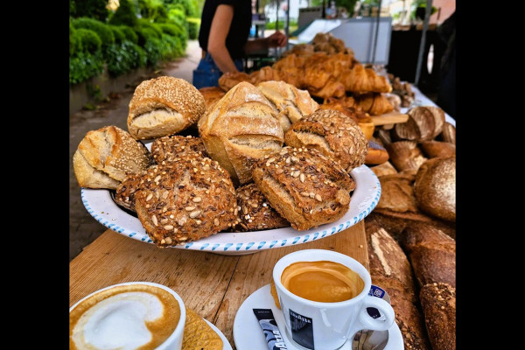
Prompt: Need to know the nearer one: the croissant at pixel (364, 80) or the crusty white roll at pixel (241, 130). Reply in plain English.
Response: Should be the crusty white roll.

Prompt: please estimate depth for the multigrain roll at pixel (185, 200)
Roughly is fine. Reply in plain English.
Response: 17 in.

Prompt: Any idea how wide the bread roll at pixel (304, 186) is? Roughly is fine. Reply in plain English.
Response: I'd estimate 3 in.

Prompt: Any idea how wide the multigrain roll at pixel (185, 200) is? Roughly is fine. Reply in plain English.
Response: Close to 4 in.

